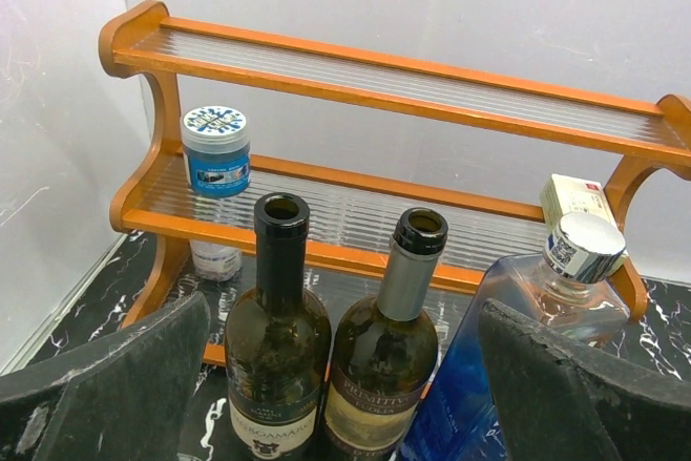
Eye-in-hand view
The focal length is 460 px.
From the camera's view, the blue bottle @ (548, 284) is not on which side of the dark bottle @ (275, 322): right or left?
left
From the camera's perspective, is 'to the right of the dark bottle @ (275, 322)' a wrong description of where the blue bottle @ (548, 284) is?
no
